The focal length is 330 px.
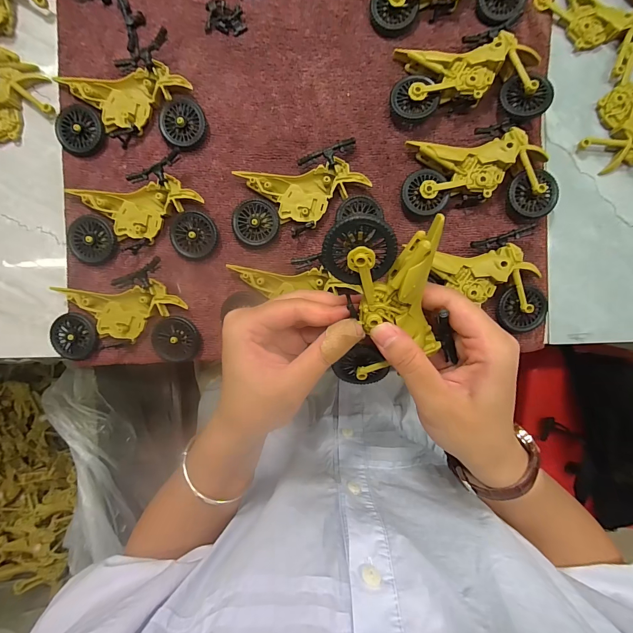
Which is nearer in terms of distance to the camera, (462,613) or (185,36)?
(462,613)

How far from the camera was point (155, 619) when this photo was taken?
0.184 m

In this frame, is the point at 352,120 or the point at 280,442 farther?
the point at 280,442

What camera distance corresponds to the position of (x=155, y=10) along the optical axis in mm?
269

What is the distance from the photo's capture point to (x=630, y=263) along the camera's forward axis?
279 mm

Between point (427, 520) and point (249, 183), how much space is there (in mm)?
286

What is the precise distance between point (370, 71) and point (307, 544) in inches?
13.79

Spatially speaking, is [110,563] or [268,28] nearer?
[110,563]

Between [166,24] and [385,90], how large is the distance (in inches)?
7.24

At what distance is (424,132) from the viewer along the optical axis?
27.2cm

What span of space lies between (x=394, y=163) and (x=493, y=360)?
0.586 ft

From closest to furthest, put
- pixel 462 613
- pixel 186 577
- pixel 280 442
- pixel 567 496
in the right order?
pixel 462 613 < pixel 186 577 < pixel 567 496 < pixel 280 442

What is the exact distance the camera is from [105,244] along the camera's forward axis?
0.270m

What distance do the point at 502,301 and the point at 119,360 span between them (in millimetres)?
317

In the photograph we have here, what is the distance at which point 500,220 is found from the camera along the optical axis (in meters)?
0.272

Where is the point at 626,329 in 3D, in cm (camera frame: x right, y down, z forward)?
(26.0, 1.1, 27.8)

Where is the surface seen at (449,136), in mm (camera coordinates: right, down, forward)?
(108, -146, 271)

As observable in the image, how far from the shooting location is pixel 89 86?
264 mm

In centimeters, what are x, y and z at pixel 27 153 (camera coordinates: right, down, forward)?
(-24.1, -13.5, 27.9)

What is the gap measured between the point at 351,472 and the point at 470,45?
1.201ft

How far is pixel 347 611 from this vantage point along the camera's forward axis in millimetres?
179

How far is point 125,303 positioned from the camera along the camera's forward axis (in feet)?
0.883

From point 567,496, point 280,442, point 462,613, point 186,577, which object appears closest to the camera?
point 462,613
